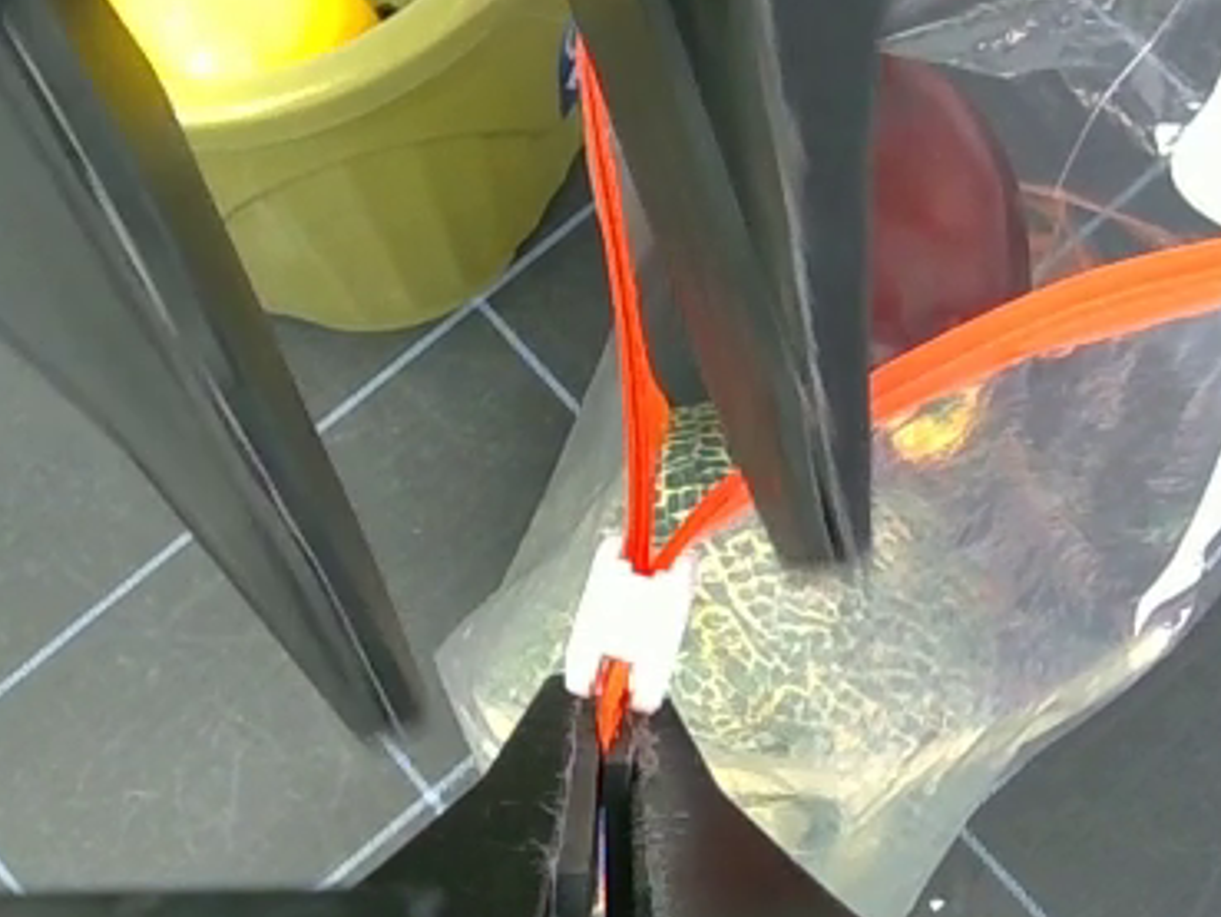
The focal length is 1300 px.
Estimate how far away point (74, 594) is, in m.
0.391
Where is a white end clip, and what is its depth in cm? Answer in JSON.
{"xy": [633, 614], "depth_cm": 12.4}
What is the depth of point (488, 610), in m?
0.385
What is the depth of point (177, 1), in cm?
31.8
